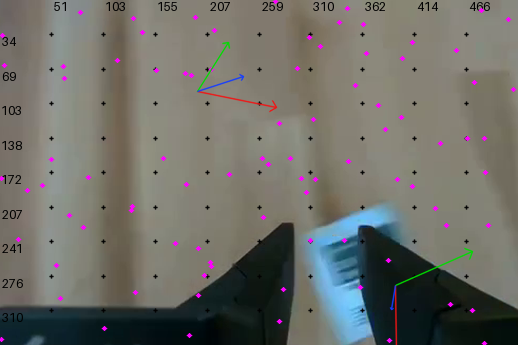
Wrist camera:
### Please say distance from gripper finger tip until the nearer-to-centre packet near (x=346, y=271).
About 6.0 cm from the nearer-to-centre packet near (x=346, y=271).

